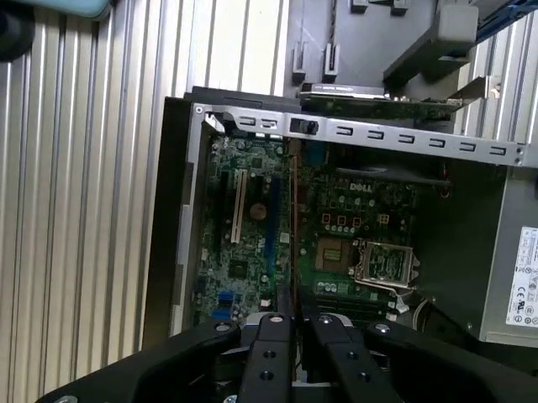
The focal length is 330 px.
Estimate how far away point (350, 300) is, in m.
0.40
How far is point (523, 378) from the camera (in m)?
0.08
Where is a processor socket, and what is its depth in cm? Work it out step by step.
Location: (382, 264)
Edge pixels: (360, 260), (414, 269)
Apparent size = √((414 − 360)² + (269 − 260)²) = 55 px
Real size ≈ 6.0 cm
Depth = focal length × real size / apparent size = 330 × 6.0 / 55 = 36.0 cm
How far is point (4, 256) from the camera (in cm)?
42.6
